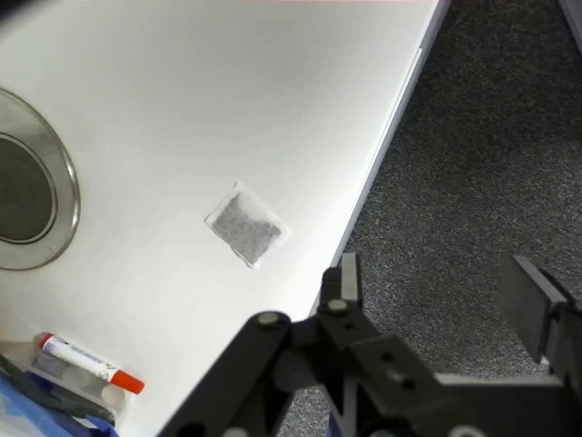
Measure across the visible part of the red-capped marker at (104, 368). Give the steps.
Physical size ~ 13.6 cm
Edge pixels: (41, 339), (143, 387)
Apparent size = sqrt((143 - 41)**2 + (387 - 339)**2) = 113 px
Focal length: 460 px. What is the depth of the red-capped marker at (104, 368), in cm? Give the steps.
Depth = focal length * physical size / apparent size = 460 * 13.6 / 113 = 55.4 cm
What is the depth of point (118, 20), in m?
0.452
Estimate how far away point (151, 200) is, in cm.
50.3
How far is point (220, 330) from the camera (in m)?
0.538
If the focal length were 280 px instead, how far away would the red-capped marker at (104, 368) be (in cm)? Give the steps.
Depth = focal length * physical size / apparent size = 280 * 13.6 / 113 = 33.7 cm
